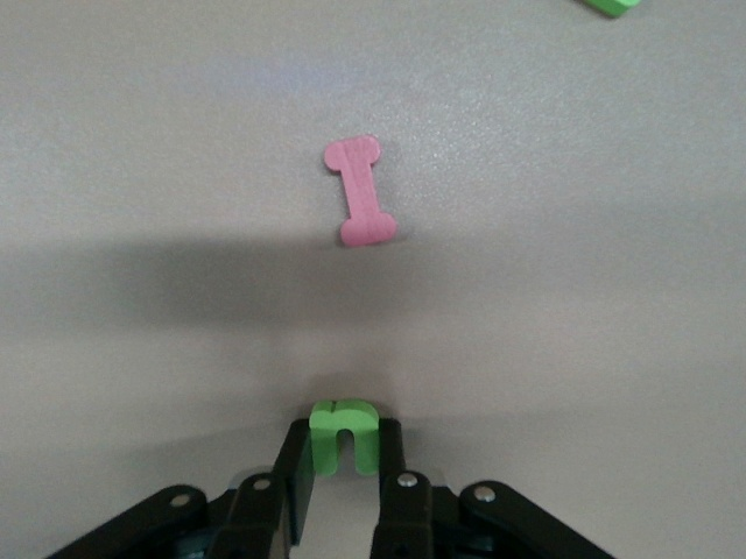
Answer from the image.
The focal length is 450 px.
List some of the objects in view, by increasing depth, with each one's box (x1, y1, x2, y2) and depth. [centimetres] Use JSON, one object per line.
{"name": "pink bone-shaped block", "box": [324, 135, 396, 247], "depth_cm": 13.5}
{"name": "green plastic piece", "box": [309, 399, 379, 475], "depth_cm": 14.6}

